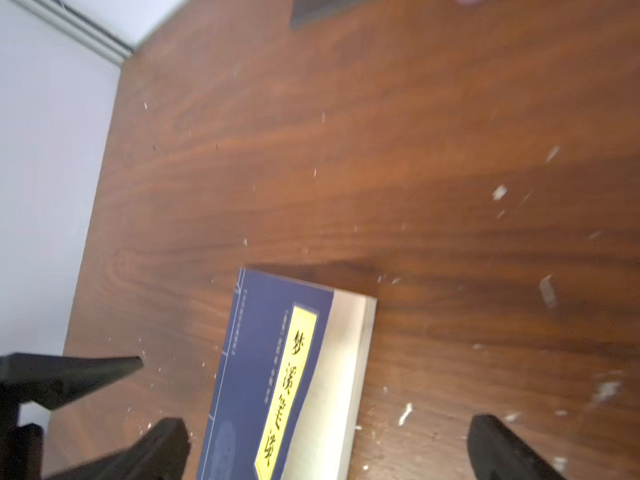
<question>Need to align with the book seen at (x=280, y=431): what's my horizontal and vertical correction?</question>
<answer>2.4 cm left, 10.5 cm down</answer>
<question>What is the distance between the camera and the book seen at (x=280, y=431)?</question>
<answer>~20.4 cm</answer>
